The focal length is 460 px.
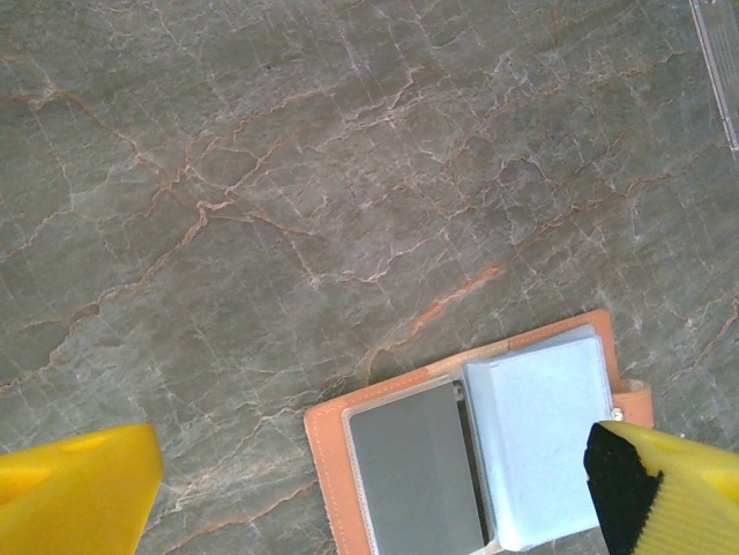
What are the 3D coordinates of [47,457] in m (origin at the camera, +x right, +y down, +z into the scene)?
(-0.054, 0.030, 0.076)

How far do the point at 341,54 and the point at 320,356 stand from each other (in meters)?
0.13

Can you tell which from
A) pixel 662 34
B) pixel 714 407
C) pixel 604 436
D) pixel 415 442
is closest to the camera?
pixel 604 436

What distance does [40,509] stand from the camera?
0.06 m

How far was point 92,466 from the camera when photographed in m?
0.07

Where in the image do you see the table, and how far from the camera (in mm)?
(231,174), 182 mm

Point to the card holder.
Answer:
(326, 463)

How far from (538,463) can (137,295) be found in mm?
191

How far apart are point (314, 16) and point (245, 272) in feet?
0.36

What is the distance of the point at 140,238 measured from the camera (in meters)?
0.17

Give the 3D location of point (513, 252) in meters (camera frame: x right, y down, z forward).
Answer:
(0.072, -0.012, 0.218)

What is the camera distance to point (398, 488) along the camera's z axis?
199 millimetres

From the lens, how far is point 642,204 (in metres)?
0.24

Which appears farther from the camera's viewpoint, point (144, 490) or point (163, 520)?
point (163, 520)

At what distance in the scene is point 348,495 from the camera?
0.638 ft

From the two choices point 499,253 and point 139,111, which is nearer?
point 139,111

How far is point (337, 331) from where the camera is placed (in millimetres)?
198

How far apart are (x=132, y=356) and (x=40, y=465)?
0.362 feet

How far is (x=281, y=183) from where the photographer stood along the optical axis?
0.19 metres
